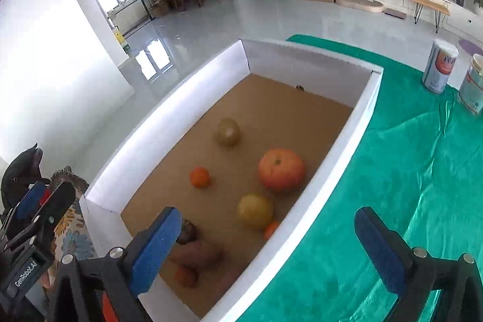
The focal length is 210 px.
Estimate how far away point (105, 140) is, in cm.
143.2
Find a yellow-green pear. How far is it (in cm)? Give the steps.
Position in the image: (227, 132)
Edges: (218, 124), (238, 143)
Span in the image = √((238 − 218)² + (143 − 124)²) = 28 px
Real span ≈ 4.9 cm
Depth = focal length × real span / span in the image = 210 × 4.9 / 28 = 36.8 cm
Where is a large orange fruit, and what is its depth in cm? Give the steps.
Position in the image: (281, 168)
Edges: (257, 170), (305, 170)
Span in the image = 305 − 257 = 48 px
Real span ≈ 6.7 cm
Depth = focal length × real span / span in the image = 210 × 6.7 / 48 = 29.3 cm
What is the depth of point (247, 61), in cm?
46.2
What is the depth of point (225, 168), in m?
0.352
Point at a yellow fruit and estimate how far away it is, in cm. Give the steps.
Position in the image: (255, 210)
Edges: (238, 205), (273, 219)
Span in the image = √((273 − 238)² + (219 − 205)²) = 38 px
Real span ≈ 5.0 cm
Depth = focal length × real span / span in the image = 210 × 5.0 / 38 = 27.6 cm
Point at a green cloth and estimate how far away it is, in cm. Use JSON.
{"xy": [430, 203], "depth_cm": 23.9}
